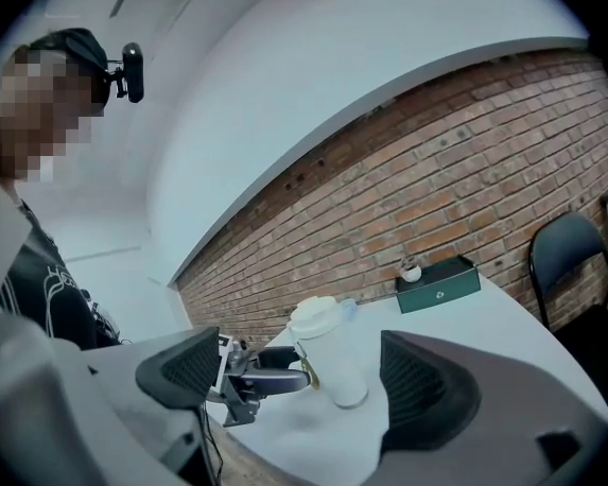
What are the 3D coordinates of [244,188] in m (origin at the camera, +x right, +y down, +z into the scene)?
(-0.270, -0.252, 0.687)

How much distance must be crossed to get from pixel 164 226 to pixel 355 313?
199.6cm

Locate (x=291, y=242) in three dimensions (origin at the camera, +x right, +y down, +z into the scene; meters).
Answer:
(-0.061, -0.002, 0.761)

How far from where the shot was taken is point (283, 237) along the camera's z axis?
2.559 feet

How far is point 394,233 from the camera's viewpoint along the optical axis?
53.1 centimetres

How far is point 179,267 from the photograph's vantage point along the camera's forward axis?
133.2cm

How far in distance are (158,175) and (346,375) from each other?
2.44 meters

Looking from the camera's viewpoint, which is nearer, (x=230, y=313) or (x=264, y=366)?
(x=264, y=366)

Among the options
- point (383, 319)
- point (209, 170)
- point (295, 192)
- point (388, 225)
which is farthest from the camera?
point (209, 170)

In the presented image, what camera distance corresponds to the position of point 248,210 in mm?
885

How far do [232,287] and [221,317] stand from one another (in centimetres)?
45.6

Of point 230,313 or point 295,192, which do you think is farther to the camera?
point 230,313

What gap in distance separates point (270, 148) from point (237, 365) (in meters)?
0.69

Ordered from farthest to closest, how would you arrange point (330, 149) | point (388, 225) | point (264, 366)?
point (330, 149) → point (388, 225) → point (264, 366)

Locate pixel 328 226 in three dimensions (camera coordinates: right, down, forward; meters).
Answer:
(0.101, -0.068, 0.655)

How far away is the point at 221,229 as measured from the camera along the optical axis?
105.5 centimetres

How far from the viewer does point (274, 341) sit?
23.09 inches

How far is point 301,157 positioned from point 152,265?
252.8 centimetres

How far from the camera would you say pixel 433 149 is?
420 millimetres

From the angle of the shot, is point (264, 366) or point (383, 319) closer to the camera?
point (264, 366)

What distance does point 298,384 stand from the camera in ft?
0.55

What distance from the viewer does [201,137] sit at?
860 millimetres

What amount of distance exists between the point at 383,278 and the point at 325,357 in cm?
45.9
